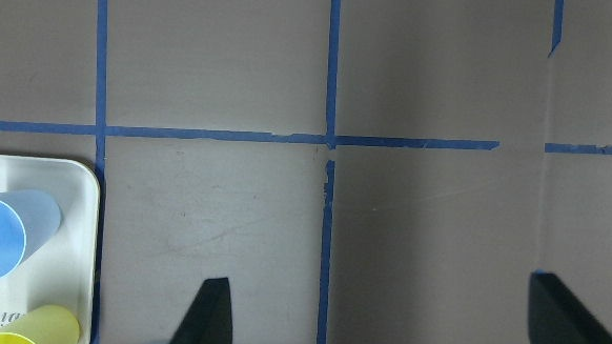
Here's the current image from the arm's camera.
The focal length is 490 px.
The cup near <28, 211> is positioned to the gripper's left.
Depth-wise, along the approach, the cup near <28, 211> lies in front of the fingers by 28.0 centimeters.
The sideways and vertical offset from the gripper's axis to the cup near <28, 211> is 30.1 centimeters left and 6.8 centimeters down.
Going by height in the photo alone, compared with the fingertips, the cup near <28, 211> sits higher.
